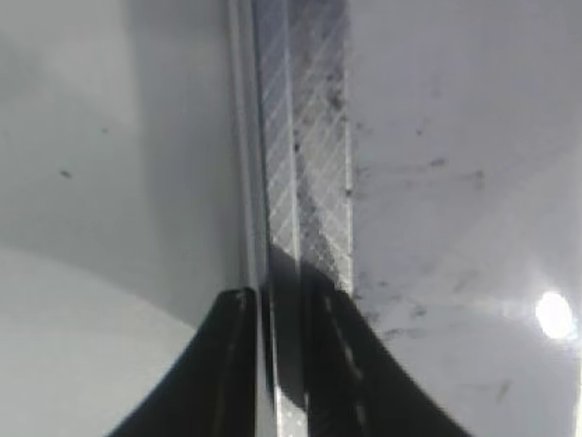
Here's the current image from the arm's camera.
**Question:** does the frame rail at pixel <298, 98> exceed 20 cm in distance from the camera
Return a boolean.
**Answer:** false

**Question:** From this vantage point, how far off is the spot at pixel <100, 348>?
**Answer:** Depth: 12.2 cm.

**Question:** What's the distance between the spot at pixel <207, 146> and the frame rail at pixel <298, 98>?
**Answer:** The distance is about 1.8 cm.

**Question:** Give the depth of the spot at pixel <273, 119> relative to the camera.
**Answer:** Maybe 10.7 cm.

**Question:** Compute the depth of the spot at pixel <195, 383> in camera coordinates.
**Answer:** 8.7 cm or so.

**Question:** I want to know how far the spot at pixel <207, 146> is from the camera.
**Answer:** I'd say 11.3 cm.

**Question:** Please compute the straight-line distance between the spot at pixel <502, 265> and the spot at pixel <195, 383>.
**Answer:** 6.9 cm or so.

